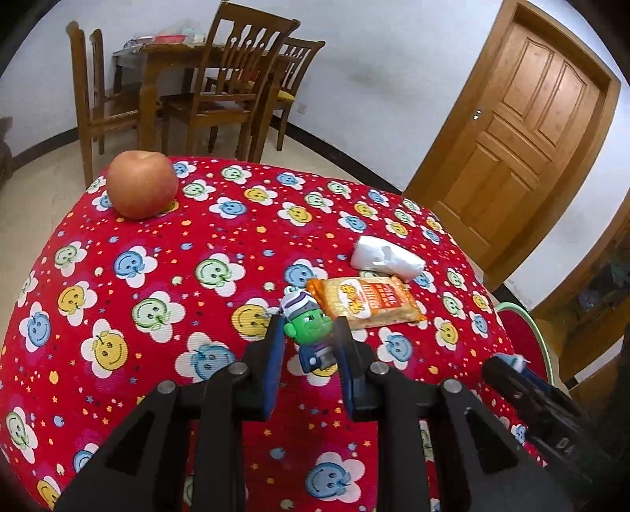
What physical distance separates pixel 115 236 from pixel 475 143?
6.169 ft

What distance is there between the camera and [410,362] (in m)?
0.177

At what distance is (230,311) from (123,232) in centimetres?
13.0

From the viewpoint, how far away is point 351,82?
4.746 feet

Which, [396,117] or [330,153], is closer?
[396,117]

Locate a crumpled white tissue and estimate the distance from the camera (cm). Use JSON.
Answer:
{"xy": [386, 258], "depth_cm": 22.4}

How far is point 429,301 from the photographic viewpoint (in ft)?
0.774

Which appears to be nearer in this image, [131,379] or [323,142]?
[131,379]

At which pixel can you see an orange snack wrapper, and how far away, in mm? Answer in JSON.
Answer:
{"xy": [364, 301], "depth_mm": 178}

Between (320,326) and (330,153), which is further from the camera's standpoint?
(330,153)

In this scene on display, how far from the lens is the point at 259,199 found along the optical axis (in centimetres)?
26.3

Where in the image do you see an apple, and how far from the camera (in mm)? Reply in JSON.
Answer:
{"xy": [143, 184], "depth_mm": 166}

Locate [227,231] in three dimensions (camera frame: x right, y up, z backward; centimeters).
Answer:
(-7.8, 2.7, -21.3)

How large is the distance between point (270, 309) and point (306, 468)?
4.51 inches

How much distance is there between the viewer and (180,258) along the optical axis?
0.176m

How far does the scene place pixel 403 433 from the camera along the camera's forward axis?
45 millimetres

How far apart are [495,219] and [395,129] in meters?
0.974

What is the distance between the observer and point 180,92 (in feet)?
5.201

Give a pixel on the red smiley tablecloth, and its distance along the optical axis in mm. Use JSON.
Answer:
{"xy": [189, 299], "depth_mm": 155}

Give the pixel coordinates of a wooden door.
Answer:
[524,130]

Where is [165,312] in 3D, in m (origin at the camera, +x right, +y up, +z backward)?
(-0.100, -0.036, -0.141)

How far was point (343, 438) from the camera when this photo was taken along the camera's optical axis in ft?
0.400
